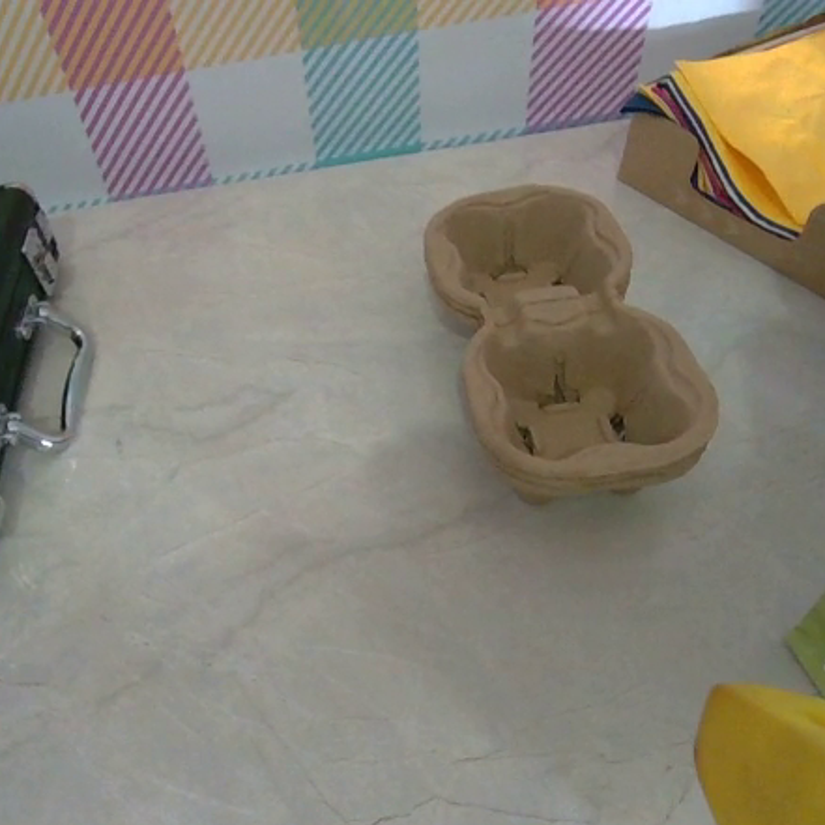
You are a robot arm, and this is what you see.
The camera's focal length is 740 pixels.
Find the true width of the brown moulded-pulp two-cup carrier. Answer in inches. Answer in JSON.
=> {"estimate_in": 3.8}
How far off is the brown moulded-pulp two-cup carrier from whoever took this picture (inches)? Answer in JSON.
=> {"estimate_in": 15.1}
